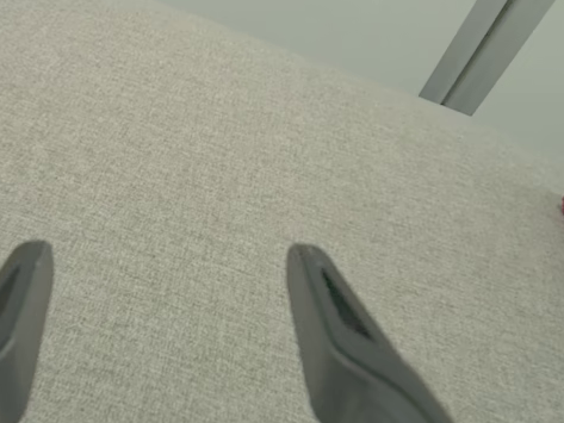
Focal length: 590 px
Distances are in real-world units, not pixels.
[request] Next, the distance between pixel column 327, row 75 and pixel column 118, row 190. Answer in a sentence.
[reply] It comes to 9.4 inches.
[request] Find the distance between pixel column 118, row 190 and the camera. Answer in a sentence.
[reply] It's roughly 9.6 inches from the lens.
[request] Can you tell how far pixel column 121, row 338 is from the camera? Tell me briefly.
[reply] Estimated at 7.6 inches.
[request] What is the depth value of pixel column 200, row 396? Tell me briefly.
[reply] Looks like 7.5 inches.
